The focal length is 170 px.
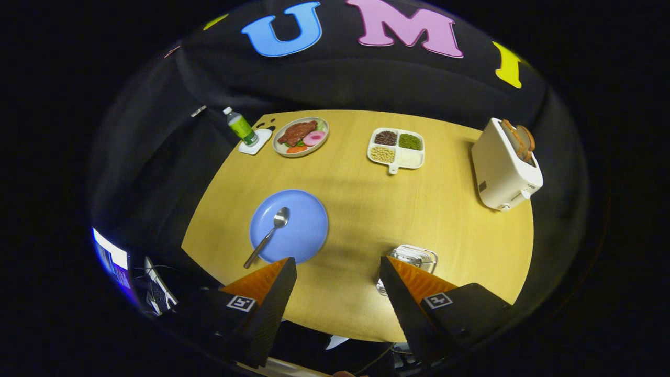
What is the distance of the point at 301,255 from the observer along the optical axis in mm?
345

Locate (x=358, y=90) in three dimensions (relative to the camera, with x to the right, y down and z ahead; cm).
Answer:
(7.7, -48.6, 56.9)

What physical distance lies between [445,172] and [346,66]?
552 millimetres

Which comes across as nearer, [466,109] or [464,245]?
[464,245]

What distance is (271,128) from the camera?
0.67 meters

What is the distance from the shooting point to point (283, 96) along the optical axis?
653mm

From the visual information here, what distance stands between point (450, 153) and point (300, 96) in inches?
26.52

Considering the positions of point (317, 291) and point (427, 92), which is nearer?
point (317, 291)

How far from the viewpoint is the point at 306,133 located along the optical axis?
55.6 cm

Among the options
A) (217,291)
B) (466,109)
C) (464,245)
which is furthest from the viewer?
(466,109)

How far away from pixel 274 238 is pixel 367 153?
35.7 cm

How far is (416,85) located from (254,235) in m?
0.78

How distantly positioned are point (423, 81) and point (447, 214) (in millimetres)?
552

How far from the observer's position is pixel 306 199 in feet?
1.38

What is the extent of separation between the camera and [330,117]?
2.074ft

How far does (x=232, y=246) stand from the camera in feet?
1.28

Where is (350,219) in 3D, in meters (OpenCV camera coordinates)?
(0.025, 0.061, 0.387)

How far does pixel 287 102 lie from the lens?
27.24 inches

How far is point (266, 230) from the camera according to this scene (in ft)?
1.30

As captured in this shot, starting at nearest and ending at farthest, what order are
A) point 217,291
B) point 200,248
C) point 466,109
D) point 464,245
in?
point 217,291, point 464,245, point 200,248, point 466,109

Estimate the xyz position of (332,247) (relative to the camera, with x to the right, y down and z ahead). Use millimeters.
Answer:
(-15, 128, 356)

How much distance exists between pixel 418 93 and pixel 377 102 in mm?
182
